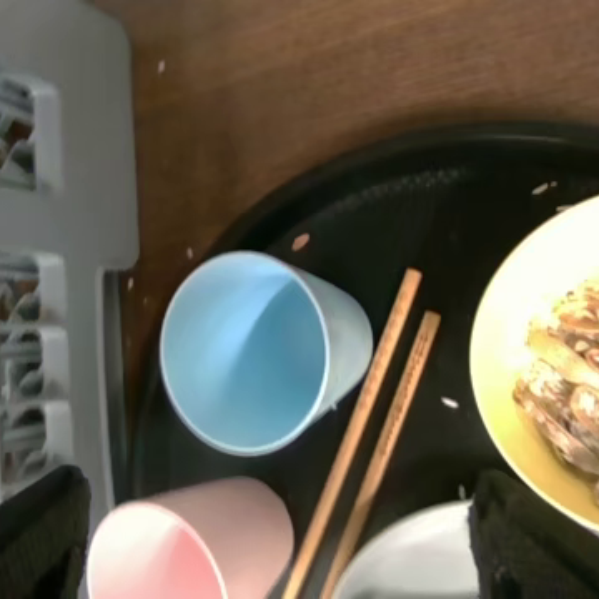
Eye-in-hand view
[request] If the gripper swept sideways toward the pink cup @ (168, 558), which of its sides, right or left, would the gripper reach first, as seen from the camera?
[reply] right
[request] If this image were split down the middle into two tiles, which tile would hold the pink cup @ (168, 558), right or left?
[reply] left
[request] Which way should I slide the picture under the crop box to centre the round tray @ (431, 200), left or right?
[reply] left
